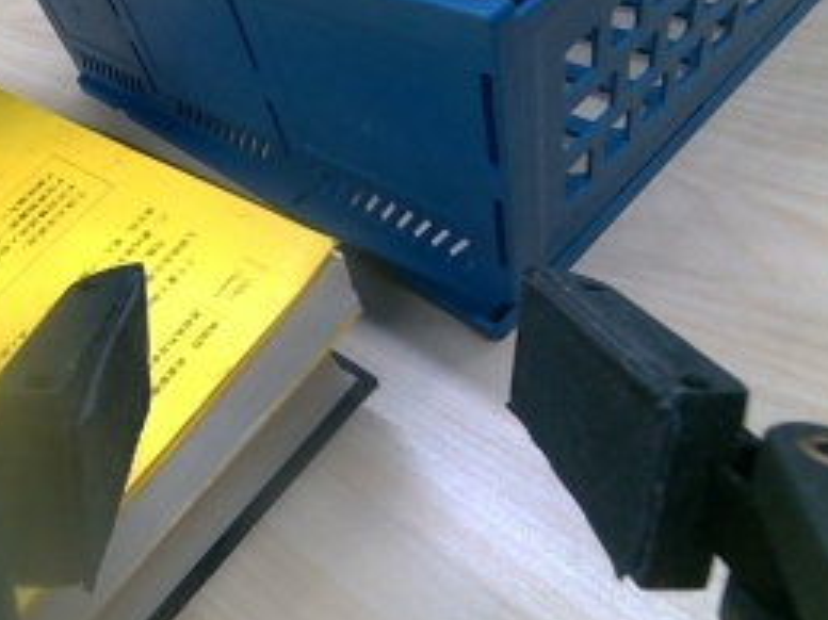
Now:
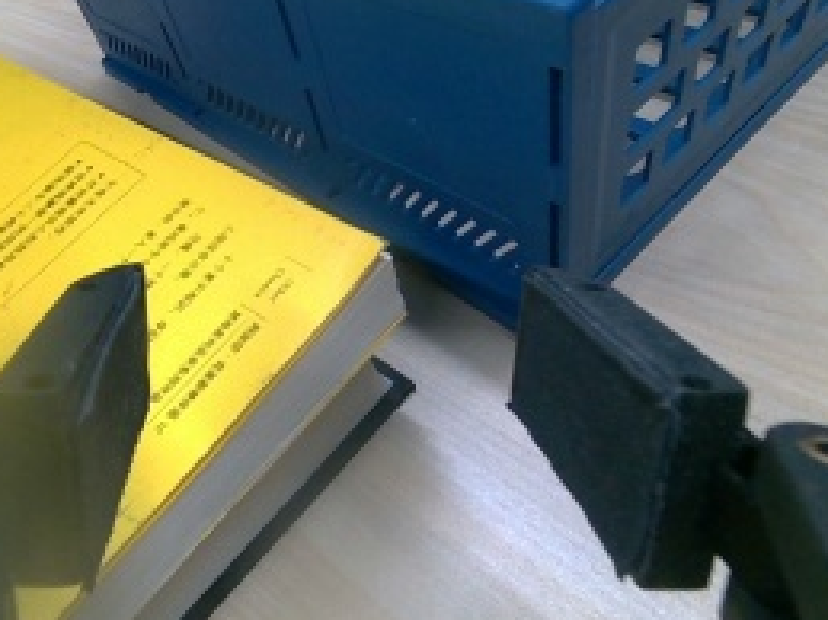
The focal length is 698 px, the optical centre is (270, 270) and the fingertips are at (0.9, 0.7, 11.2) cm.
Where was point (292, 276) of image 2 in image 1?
[249, 276]
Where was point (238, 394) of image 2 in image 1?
[197, 389]
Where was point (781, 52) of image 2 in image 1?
[715, 53]
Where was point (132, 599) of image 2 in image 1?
[101, 587]
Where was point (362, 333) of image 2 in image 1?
[318, 328]
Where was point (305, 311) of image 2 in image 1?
[261, 309]
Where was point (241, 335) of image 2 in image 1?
[201, 332]
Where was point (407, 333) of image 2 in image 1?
[369, 330]
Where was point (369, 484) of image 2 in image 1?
[334, 475]
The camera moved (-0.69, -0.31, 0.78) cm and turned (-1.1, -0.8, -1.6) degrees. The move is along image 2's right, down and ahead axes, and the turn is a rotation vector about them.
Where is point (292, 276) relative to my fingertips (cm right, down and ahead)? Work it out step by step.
Match in image 1: (249, 276)
Lens distortion: small
Without the rotation = (249, 276) rotated by (1.1, 0.8, 1.6) degrees = (259, 262)
Parallax in x = 259 − 292 = -33 px
Pixels from centre = 259 − 270 = -11 px
Depth = (focal length × move right − pixels from centre × move ahead) / parallax = (698 × (-0.69) − (-11) × 0.78) / (-33) = (-481.62 − (-8.58)) / (-33) = -473.04 / (-33) = 14.3 cm
Right of the camera = (x − centre x) × depth / focal length = (292 − 270) × 14.3 / 698 = 0.5 cm
Down from the camera = (y − centre y) × depth / focal length = (276 − 270) × 14.3 / 698 = 0.1 cm
From the fingertips = (right, down, depth) − fingertips = (0.5, 0.1, 14.3) − (0.9, 0.7, 11.2) = (-0.4, -0.6, 3.1) cm
Is that point where the fingertips would close? no
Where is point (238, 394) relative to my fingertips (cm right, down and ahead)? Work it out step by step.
Match in image 1: (197, 389)
Lens distortion: small
Without the rotation = (197, 389) rotated by (1.1, 0.8, 1.6) degrees = (204, 373)
Parallax in x = 204 − 238 = -34 px
Pixels from centre = 204 − 270 = -66 px
Depth = (focal length × move right − pixels from centre × move ahead) / parallax = (698 × (-0.69) − (-66) × 0.78) / (-34) = (-481.62 − (-51.48)) / (-34) = -430.14 / (-34) = 12.7 cm
Right of the camera = (x − centre x) × depth / focal length = (238 − 270) × 12.7 / 698 = -0.6 cm
Down from the camera = (y − centre y) × depth / focal length = (394 − 270) × 12.7 / 698 = 2.3 cm
From the fingertips = (right, down, depth) − fingertips = (-0.6, 2.3, 12.7) − (0.9, 0.7, 11.2) = (-1.5, 1.6, 1.5) cm
Is that point where the fingertips would close? no
